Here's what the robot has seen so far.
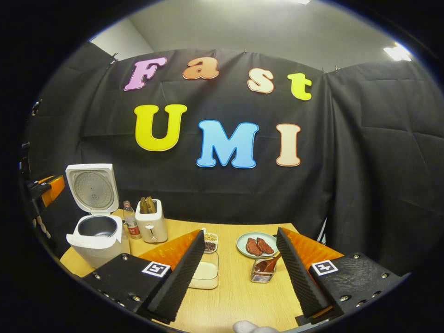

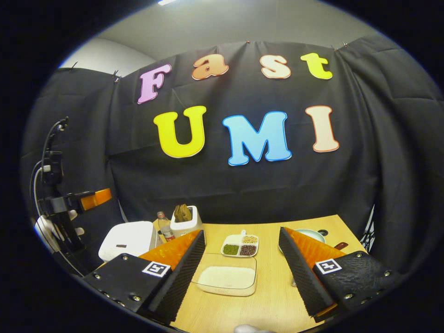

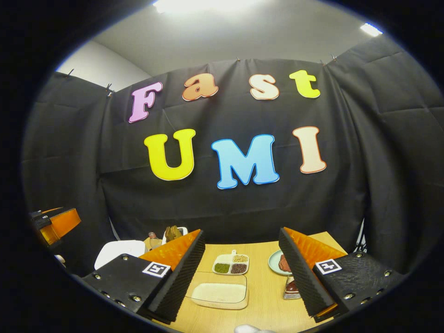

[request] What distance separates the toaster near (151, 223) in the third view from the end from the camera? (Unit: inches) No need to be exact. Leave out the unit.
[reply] 20
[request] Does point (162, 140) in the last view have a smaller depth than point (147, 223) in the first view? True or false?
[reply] false
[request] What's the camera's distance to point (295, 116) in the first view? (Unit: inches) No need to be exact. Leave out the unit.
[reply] 33
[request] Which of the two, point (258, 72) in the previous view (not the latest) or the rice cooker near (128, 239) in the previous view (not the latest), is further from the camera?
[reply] point (258, 72) in the previous view (not the latest)
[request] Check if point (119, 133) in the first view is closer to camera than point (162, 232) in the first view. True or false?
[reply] false
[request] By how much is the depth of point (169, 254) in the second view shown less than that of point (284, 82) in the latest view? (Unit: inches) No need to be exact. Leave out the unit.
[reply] 27
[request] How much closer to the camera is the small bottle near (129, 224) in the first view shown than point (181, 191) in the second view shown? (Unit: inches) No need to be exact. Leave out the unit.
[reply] 13
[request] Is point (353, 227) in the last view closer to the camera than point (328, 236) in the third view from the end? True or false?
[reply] true
